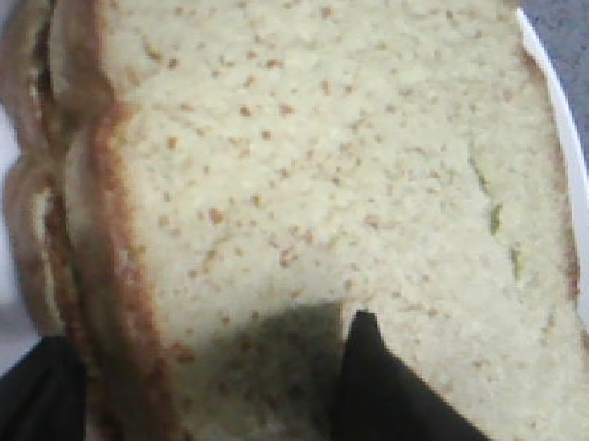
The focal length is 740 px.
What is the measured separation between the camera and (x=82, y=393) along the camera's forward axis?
0.116 m

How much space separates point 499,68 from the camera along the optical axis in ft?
0.521

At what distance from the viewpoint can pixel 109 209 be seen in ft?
0.354

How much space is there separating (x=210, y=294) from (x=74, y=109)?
3.6cm

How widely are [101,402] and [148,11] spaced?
0.065 meters

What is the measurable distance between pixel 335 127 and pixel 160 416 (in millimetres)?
58

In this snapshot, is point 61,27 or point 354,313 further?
point 354,313

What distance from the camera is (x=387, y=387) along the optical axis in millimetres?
106

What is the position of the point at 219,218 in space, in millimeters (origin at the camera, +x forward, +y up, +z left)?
(118, 0, 12)

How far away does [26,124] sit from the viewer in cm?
12.4

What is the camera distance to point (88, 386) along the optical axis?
0.122 meters

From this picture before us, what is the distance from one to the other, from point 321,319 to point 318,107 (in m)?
0.037

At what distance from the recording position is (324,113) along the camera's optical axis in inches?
5.15

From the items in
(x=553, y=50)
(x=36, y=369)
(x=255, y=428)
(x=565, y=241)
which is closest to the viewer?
(x=36, y=369)

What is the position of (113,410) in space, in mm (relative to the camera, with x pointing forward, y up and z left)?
(123, -32, 31)

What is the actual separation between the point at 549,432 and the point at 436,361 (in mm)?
41

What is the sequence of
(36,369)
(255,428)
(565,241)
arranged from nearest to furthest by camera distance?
(36,369) < (255,428) < (565,241)

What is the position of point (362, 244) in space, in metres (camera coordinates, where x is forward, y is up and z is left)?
(0.135, -0.004, -0.012)

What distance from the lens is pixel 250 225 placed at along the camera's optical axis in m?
0.121

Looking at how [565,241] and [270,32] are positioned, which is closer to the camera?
[270,32]

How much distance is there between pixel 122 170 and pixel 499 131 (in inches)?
3.34

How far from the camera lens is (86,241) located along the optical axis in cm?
11.4

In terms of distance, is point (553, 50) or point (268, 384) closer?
point (268, 384)
